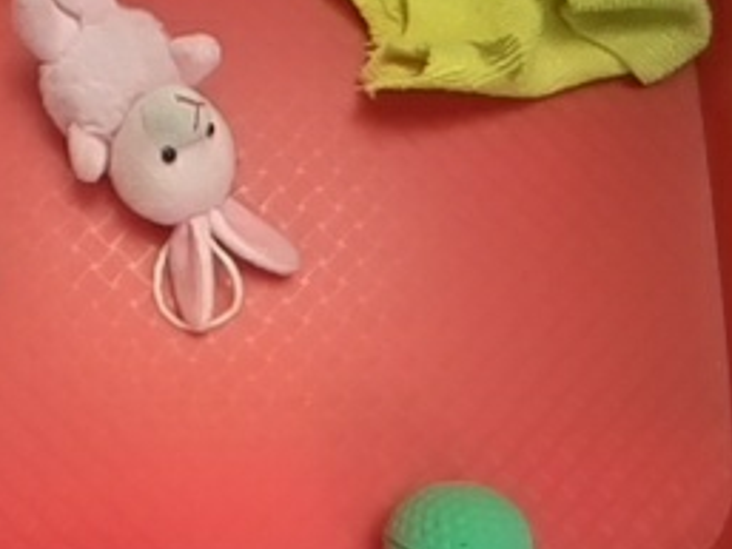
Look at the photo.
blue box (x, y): Not visible.
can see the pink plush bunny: YES.
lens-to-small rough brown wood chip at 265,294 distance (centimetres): Not in view.
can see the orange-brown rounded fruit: NO.
